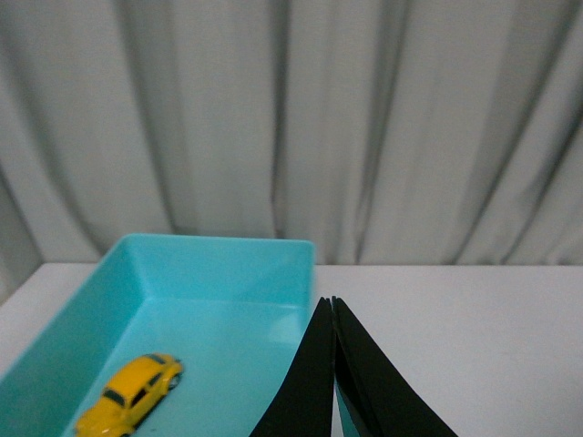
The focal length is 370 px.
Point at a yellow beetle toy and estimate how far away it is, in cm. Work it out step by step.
Pixel: (130, 395)
Endpoints: (107, 381), (147, 416)
Apparent span = sqrt((147 - 107)^2 + (416 - 381)^2) = 53 px
Actual span: about 4.9 cm
Distance = focal length * actual span / apparent span = 370 * 4.9 / 53 = 34.2 cm
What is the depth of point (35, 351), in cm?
30.7
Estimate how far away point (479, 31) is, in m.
0.364
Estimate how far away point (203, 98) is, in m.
0.408
